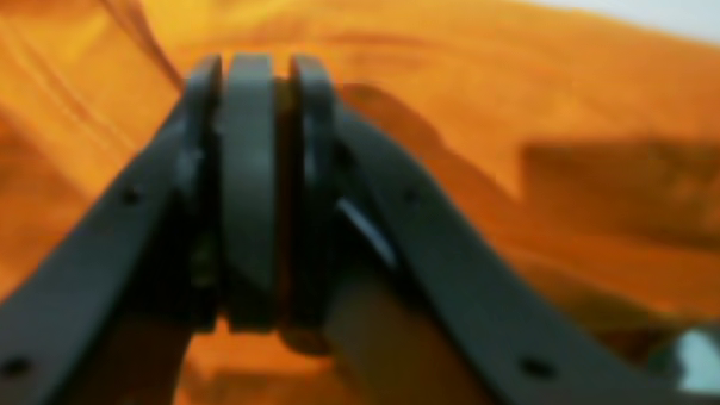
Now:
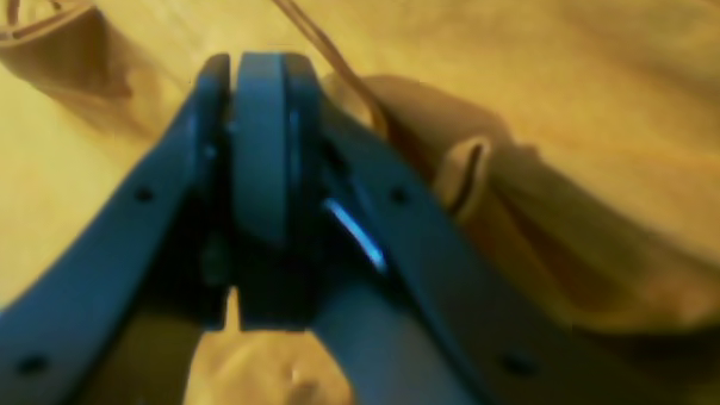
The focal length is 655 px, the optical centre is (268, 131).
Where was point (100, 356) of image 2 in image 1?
on the gripper
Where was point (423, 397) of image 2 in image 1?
on the gripper
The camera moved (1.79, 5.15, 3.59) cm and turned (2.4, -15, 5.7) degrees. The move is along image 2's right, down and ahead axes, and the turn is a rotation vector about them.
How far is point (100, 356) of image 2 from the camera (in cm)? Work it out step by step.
Same point in image 1: it moves with the camera, so can't triangulate
Estimated depth ≈ 6.0 cm
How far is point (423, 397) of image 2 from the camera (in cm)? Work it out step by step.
Same point in image 1: it moves with the camera, so can't triangulate
Estimated depth ≈ 6.7 cm
